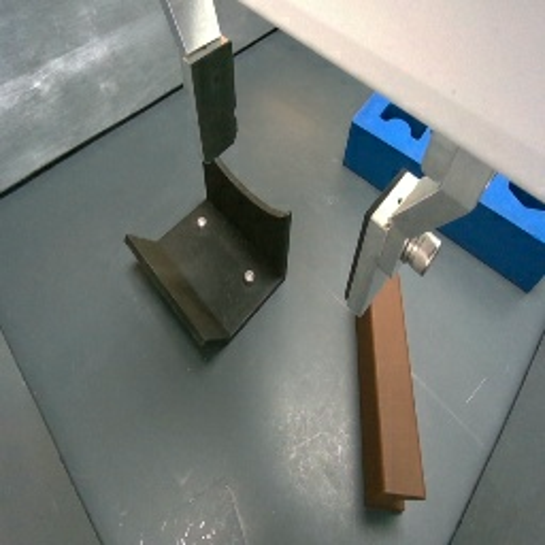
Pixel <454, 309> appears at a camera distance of 33.2 centimetres.
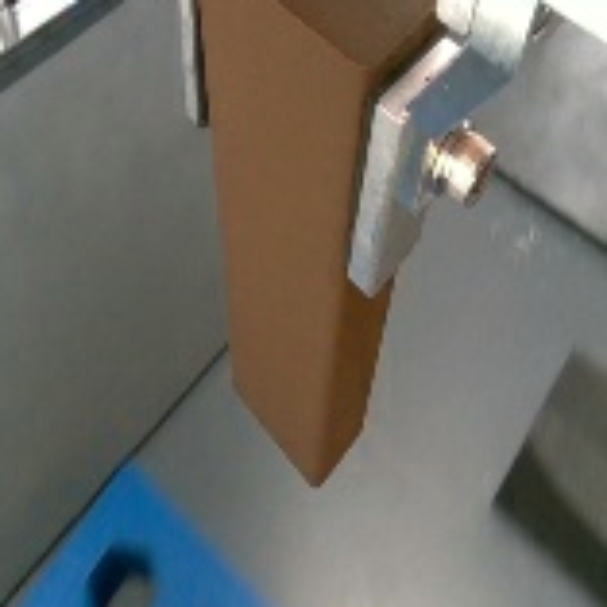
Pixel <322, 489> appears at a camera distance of 44.2 centimetres.
